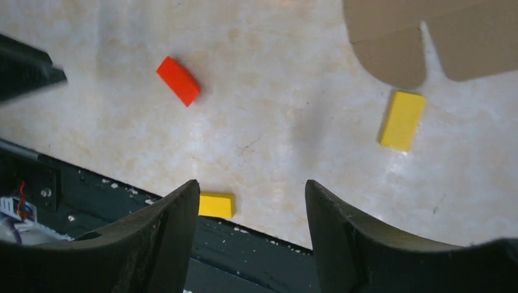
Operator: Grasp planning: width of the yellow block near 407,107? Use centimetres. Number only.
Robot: 2.6
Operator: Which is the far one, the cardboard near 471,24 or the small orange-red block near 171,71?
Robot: small orange-red block
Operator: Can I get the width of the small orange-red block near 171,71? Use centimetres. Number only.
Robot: 2.6
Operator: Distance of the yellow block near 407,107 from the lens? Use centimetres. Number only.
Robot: 23.0
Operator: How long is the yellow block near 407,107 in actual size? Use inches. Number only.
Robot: 1.9
